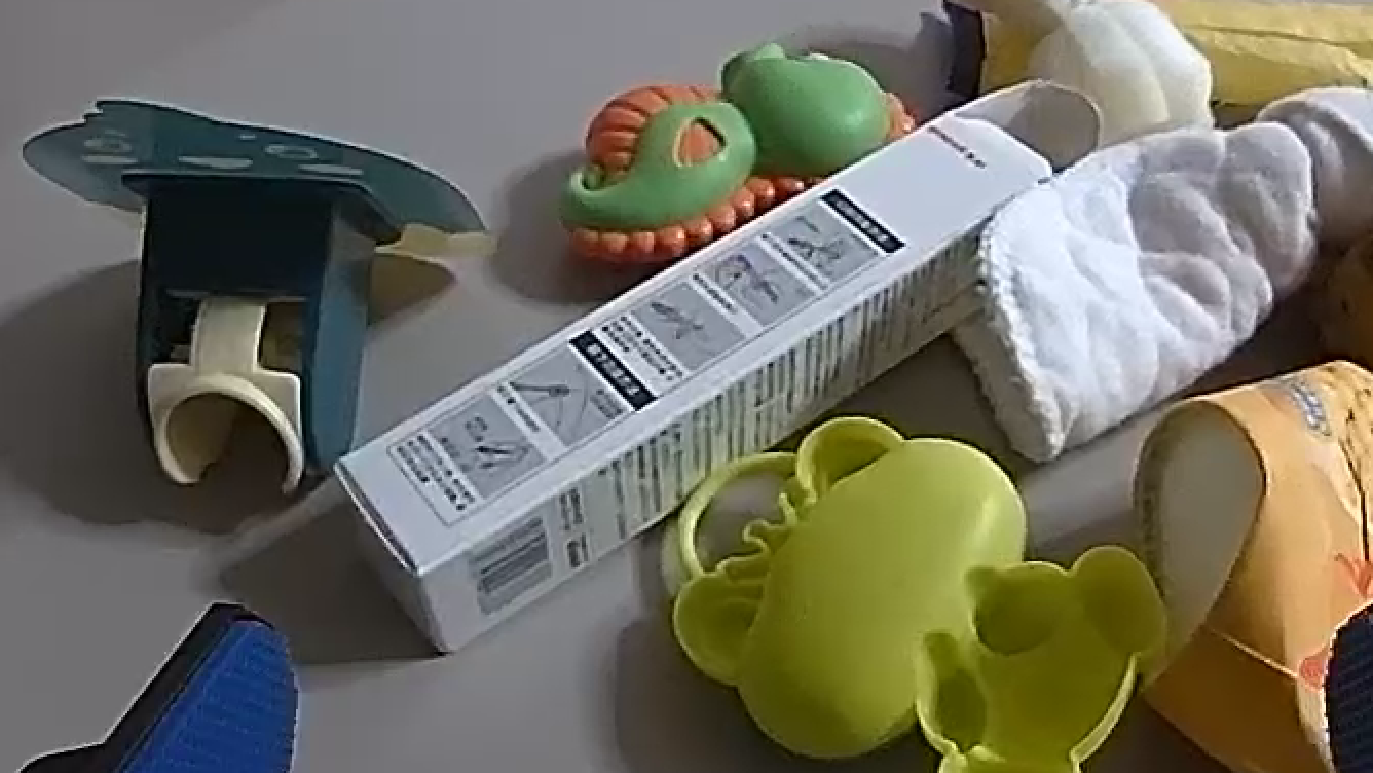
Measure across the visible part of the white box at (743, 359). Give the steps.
Real size: about 3.5 cm
Opposite edges: (688, 262), (787, 435)
Size in pixels = sqrt((787 - 688)^2 + (435 - 262)^2) = 199 px
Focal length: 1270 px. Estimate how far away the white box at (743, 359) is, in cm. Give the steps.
Depth = focal length * real size / size in pixels = 1270 * 3.5 / 199 = 22.3 cm
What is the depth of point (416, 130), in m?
0.284
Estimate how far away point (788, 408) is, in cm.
22.4
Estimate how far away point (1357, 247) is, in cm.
24.5
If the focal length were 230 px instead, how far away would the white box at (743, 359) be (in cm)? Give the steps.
Depth = focal length * real size / size in pixels = 230 * 3.5 / 199 = 4.0 cm
